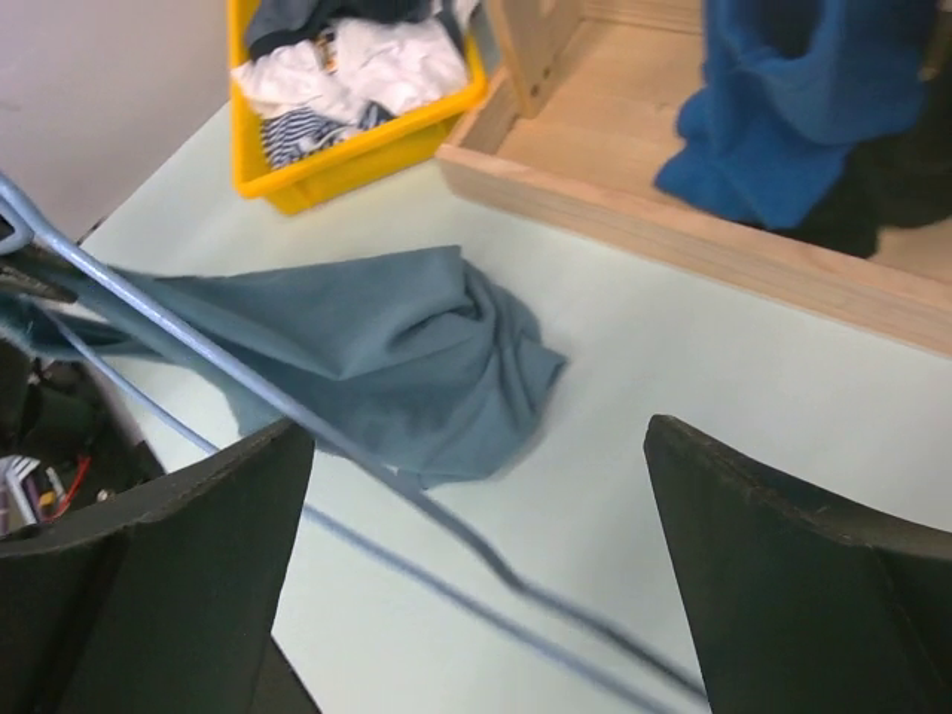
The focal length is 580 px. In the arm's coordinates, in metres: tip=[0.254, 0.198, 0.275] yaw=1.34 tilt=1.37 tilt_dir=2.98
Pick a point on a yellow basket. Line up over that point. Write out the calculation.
Yellow basket: pixel (408, 140)
Spot straight below the gripper: (598, 562)
Error right in the picture ≈ -0.130 m
Error up in the picture ≈ 0.356 m
Picture right, in the arm's axes = (cos(yaw), sin(yaw)) = (cos(1.34), sin(1.34)) = (0.229, 0.973)
Picture up, in the arm's axes = (-sin(yaw), cos(yaw)) = (-0.973, 0.229)
Move = error right * picture right + error up * picture up = -0.130 * (0.229, 0.973) + 0.356 * (-0.973, 0.229) = (-0.376, -0.045) m
New position = tip + move = (0.254, 0.198) + (-0.376, -0.045) = (-0.122, 0.153) m
Distance to move = sqrt((-0.376)^2 + (-0.045)^2) = 0.379 m
Lined up already (within 0.02 m)? 0.379 >= 0.02, so no
